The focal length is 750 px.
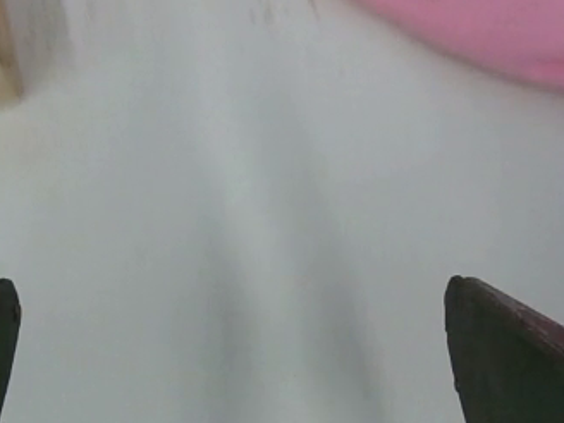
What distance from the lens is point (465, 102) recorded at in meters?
0.295

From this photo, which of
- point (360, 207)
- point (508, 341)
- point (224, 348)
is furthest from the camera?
point (360, 207)

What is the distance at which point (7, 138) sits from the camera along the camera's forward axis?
278 millimetres

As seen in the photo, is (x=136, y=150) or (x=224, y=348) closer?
(x=224, y=348)

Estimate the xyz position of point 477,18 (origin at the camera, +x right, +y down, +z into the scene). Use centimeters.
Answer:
(7.3, -7.3, 28.5)

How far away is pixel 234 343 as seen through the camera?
10.16 inches

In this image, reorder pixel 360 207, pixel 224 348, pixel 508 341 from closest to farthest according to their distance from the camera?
pixel 508 341 → pixel 224 348 → pixel 360 207

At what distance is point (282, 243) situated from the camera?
0.890 ft

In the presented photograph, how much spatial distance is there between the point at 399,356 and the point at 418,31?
12.6 centimetres

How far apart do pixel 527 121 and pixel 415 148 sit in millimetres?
46

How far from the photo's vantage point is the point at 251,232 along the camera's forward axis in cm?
27.2

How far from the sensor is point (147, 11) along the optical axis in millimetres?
301

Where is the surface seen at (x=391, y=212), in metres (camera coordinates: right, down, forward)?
(0.040, 0.000, 0.278)

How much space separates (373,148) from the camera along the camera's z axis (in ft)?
0.938

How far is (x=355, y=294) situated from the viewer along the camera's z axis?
0.267 metres

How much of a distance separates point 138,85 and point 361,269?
11.2 cm

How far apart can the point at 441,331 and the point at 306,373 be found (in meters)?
0.050

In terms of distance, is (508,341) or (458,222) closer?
(508,341)

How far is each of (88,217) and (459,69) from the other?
15.6 cm

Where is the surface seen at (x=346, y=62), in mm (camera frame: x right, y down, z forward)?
(25, -59, 298)

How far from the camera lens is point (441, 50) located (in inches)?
11.89

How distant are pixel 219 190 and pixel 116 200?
0.038 metres
